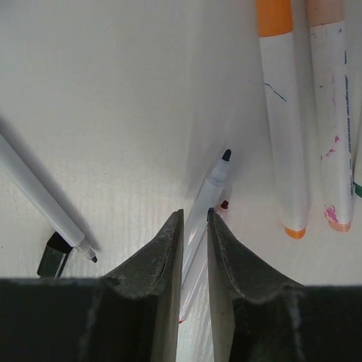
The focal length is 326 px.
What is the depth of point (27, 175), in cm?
15.4
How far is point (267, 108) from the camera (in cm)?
13.5
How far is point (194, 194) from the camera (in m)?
0.160
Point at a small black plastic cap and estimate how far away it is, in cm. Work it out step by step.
Position in the image: (54, 256)
Opposite edges: (44, 252), (66, 262)
Size in pixels = √((66 - 44)² + (262 - 252)²) = 24 px
Physical size ≈ 1.2 cm
Depth = focal length × physical size / size in pixels = 326 × 1.2 / 24 = 16.3 cm
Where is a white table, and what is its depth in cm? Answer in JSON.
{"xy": [102, 75], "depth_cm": 13.6}
